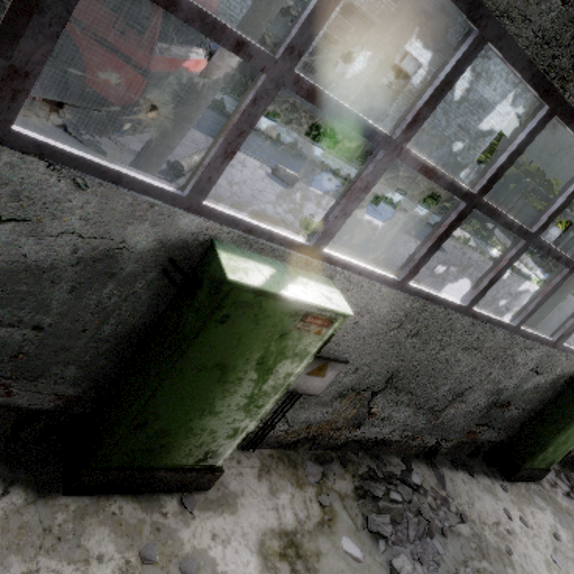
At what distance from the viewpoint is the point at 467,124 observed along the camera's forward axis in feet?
115

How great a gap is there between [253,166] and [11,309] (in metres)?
12.1

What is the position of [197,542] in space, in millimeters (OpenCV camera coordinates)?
(-787, 2247, 5074)

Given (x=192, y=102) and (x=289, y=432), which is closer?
(x=289, y=432)

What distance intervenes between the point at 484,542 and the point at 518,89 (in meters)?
35.6

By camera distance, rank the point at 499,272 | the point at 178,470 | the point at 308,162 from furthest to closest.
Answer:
the point at 308,162 > the point at 499,272 > the point at 178,470

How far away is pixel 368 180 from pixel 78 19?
6.06 m

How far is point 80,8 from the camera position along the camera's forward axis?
289 inches

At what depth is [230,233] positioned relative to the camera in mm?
3978

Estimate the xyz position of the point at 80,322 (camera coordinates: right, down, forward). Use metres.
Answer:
(-1.58, 0.22, 4.07)

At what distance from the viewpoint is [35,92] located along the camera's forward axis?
8122mm

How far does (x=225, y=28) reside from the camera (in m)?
2.91

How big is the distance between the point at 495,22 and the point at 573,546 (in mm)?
9246

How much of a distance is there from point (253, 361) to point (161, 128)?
6.19 m

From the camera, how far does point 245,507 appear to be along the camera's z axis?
18.6 ft

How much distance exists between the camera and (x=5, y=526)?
4245mm

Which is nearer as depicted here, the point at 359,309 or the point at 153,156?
the point at 359,309

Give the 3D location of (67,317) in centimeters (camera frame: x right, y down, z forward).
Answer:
(-164, 18, 400)

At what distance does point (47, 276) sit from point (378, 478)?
17.6 ft

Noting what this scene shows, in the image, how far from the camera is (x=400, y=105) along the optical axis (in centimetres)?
3188

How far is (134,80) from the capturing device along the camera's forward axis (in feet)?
25.2

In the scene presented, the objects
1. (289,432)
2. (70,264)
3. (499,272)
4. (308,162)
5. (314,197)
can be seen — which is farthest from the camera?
(308,162)
